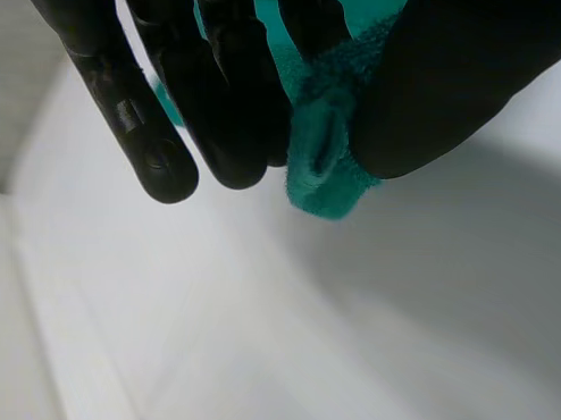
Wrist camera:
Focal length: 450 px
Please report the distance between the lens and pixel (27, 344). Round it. About 43 cm
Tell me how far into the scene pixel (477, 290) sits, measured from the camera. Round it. About 18 cm
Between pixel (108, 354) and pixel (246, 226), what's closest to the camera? Pixel (246, 226)
